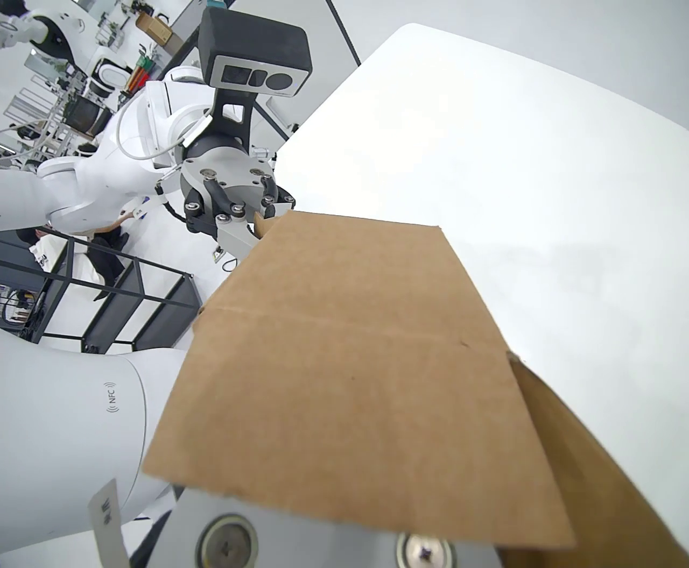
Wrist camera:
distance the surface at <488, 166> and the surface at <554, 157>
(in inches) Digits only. 3.4
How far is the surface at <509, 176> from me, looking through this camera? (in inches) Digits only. 14.8
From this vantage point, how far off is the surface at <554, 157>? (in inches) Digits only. 13.7
